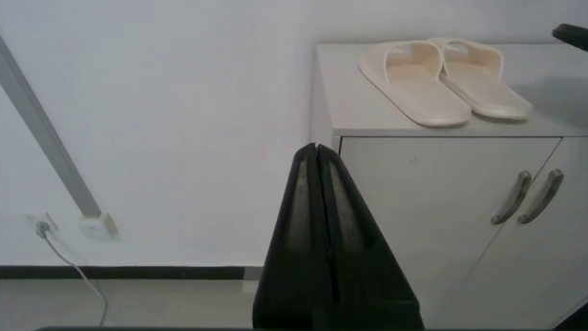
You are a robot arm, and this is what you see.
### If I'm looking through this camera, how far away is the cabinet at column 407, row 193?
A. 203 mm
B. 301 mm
B

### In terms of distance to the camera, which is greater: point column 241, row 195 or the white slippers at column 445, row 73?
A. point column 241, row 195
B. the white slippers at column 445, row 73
A

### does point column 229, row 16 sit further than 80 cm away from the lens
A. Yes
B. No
B

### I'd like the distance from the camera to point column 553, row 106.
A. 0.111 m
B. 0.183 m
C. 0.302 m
C

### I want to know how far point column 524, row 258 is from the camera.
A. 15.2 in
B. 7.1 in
A

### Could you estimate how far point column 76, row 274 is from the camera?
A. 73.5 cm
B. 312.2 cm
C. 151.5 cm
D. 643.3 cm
A

